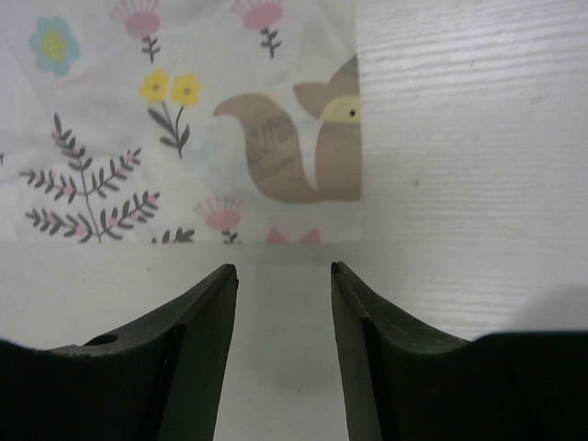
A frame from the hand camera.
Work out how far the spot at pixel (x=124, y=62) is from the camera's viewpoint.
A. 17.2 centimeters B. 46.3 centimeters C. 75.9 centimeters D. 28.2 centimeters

A

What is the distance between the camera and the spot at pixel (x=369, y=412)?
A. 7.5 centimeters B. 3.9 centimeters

A

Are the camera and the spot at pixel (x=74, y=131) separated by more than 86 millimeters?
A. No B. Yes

B

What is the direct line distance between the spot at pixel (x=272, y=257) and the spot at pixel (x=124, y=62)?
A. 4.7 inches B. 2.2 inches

A

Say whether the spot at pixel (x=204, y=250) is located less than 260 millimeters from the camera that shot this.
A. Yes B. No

A

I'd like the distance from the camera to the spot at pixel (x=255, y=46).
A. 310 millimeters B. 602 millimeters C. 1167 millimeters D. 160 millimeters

D

